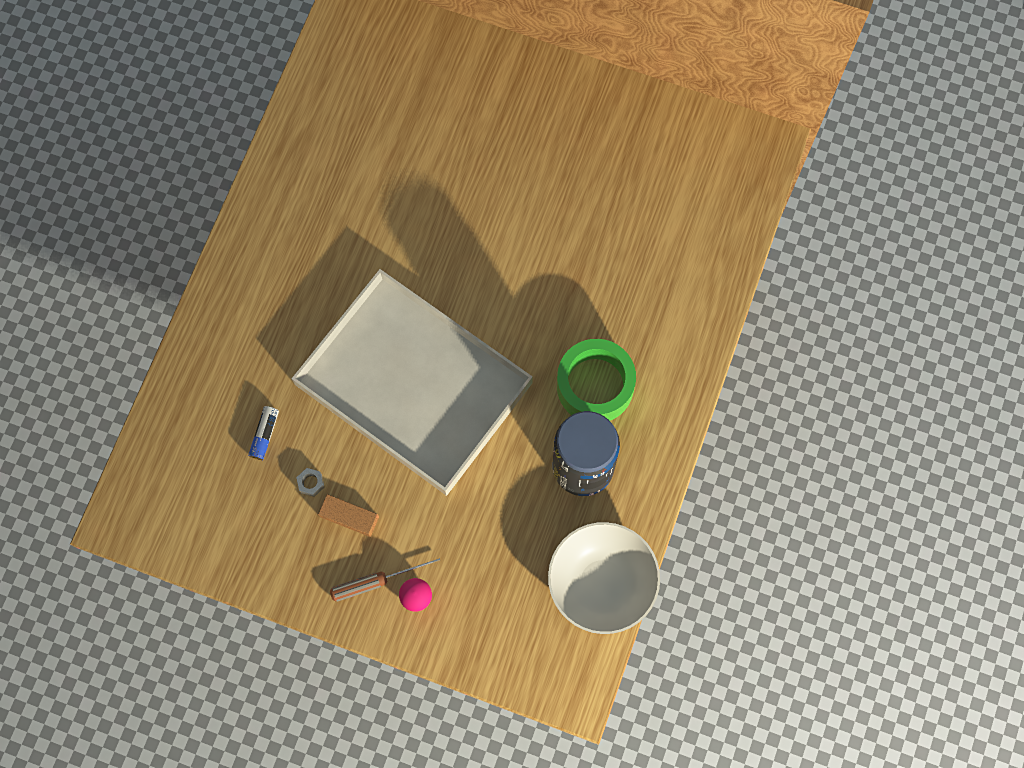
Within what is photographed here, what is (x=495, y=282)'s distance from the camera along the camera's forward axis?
81.18 inches

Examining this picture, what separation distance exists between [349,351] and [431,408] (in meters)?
0.14

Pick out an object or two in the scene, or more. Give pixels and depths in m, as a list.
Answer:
- battery [263, 433]: 1.987 m
- bowl [604, 578]: 1.947 m

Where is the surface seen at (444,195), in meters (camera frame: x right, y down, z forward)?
(-0.095, -0.265, 2.097)

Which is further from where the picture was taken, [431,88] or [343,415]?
[431,88]

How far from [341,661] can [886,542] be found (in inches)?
37.59

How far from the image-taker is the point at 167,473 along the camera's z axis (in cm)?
199.5

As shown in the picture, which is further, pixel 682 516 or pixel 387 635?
pixel 682 516

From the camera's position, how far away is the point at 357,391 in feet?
6.62

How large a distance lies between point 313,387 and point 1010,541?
4.200 ft

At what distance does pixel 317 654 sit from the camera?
253.2cm

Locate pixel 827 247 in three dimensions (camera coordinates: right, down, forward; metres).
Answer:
(0.574, -0.248, 2.717)

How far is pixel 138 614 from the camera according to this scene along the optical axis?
8.379ft

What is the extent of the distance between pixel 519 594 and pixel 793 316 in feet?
3.19

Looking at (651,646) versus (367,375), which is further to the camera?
(651,646)

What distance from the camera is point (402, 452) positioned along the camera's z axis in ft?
6.55

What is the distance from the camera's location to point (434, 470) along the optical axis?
1989 mm

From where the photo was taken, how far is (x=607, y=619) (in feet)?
6.31
